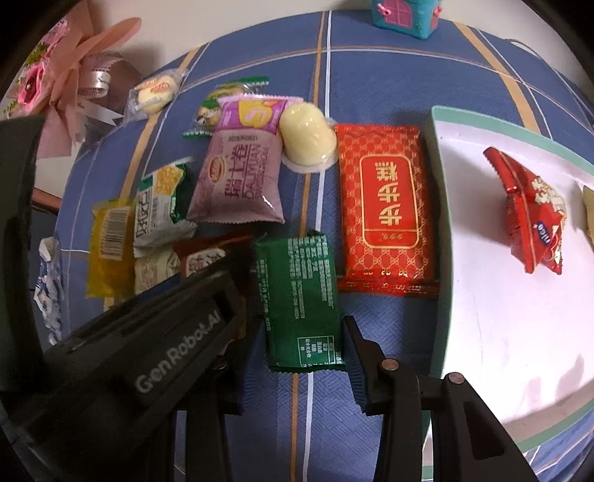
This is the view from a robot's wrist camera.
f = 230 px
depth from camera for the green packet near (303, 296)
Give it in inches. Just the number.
4.3

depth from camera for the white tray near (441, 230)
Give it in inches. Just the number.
4.1

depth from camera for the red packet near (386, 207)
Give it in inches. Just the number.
4.7

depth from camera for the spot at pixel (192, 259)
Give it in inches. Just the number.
5.1

